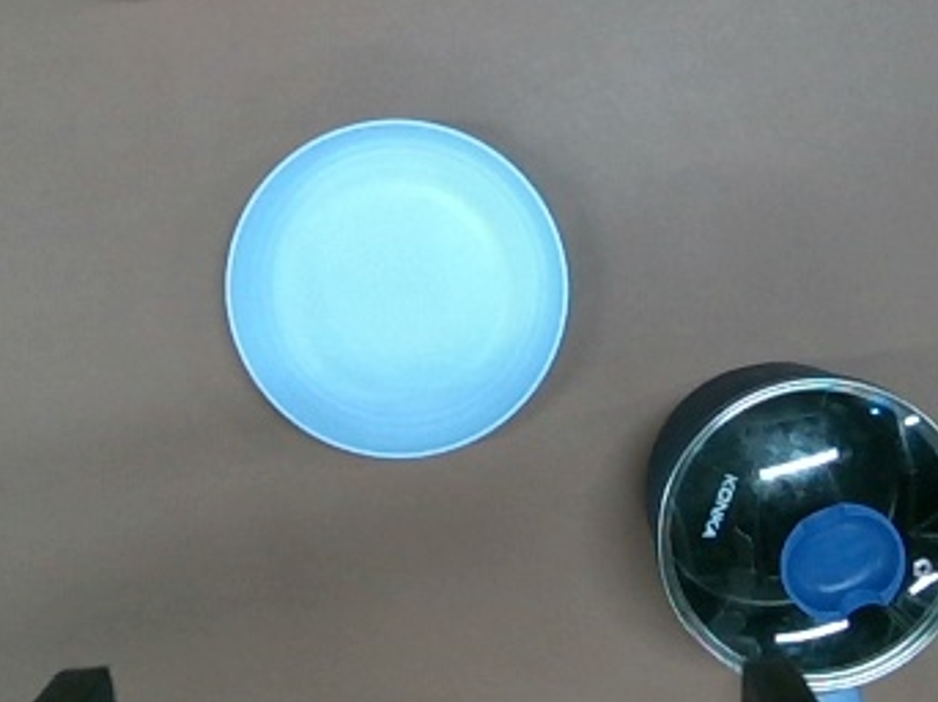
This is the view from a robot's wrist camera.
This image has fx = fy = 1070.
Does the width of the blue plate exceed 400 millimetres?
No

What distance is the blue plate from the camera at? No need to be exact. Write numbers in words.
Six hundred thirty-nine millimetres

